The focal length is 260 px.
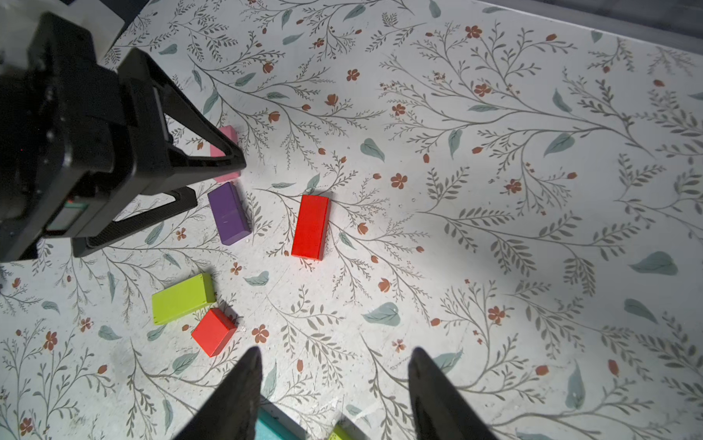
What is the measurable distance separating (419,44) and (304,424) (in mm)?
399

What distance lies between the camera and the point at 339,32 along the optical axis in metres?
0.342

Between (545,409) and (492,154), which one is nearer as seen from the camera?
(545,409)

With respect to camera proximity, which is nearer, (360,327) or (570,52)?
(360,327)

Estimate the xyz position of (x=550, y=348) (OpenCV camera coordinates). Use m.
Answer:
(0.162, 0.098, 0.226)

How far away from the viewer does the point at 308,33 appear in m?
0.349

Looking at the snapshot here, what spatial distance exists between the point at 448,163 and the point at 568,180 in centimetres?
10.8

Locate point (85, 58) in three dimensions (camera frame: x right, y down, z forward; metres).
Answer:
(-0.104, -0.059, 0.095)

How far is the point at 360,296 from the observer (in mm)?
253

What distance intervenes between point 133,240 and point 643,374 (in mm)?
498

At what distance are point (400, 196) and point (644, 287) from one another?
0.683ft

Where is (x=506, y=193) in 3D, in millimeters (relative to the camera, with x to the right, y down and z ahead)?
(150, -25, 262)

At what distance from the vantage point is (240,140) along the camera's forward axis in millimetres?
317

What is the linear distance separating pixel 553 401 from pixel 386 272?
15.5cm

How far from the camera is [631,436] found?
206 mm

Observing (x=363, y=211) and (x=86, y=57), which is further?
(x=363, y=211)

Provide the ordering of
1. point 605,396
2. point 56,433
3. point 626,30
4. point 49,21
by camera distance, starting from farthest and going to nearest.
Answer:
point 626,30 > point 56,433 > point 605,396 > point 49,21

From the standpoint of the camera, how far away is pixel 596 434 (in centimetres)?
20.9

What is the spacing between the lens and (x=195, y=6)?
0.394m

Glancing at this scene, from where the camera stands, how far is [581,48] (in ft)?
0.960

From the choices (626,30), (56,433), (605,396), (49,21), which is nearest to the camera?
(49,21)

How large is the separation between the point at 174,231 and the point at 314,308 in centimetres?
18.7

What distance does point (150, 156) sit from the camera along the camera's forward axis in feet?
0.330
